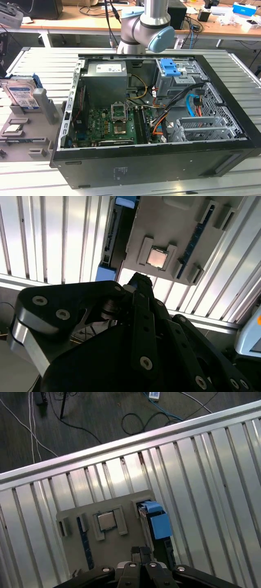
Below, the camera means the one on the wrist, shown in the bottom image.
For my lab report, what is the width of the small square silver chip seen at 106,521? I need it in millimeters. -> 32 mm
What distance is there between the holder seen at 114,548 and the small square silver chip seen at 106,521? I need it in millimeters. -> 61 mm
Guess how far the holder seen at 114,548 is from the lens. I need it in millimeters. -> 332 mm
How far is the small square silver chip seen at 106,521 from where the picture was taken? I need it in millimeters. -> 325 mm
